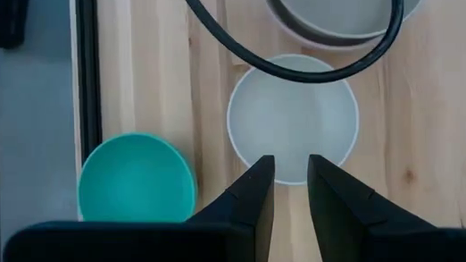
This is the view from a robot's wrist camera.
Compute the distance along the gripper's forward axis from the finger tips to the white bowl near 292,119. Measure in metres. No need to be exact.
Around 0.28 m to go.
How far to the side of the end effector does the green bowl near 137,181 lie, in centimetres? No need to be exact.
That's 19 cm to the left.
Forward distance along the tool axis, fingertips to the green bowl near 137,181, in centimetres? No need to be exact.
Looks like 26 cm.
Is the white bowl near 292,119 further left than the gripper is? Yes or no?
No
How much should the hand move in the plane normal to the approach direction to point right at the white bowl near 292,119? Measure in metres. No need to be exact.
Go 0.03 m to the right and 0.08 m down.
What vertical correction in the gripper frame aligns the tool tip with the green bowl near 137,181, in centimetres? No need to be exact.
It's 17 cm down.
